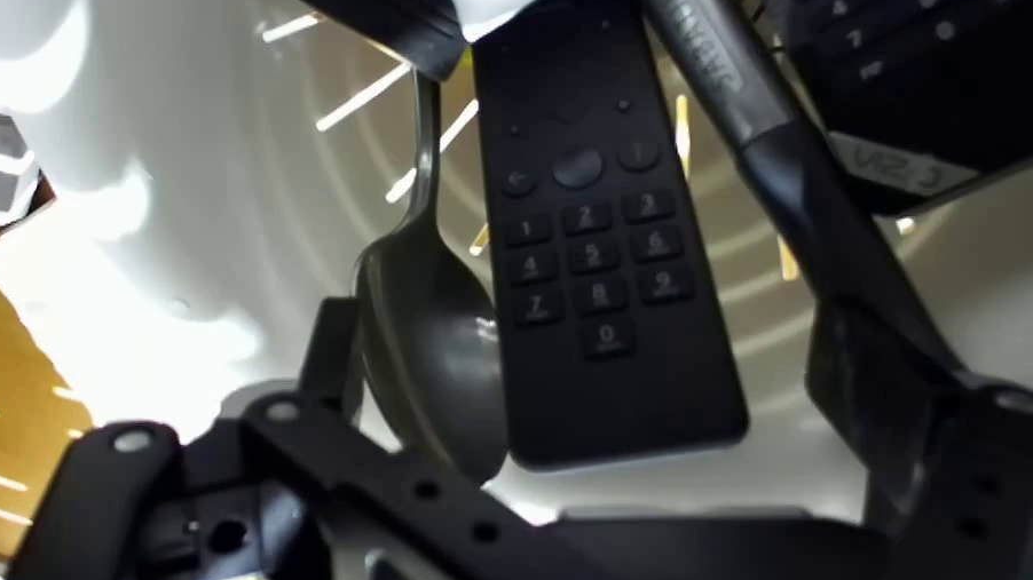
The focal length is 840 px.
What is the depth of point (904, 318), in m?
0.144
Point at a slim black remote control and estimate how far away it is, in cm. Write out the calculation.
Position in the image: (624, 389)
Edges: (490, 229), (691, 203)
Span in the image = √((691 − 490)² + (229 − 203)²) = 203 px
Real span ≈ 3.9 cm
Depth = focal length × real span ÷ span in the image = 840 × 3.9 ÷ 203 = 16.1 cm
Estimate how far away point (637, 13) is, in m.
0.182
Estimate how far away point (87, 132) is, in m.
0.194
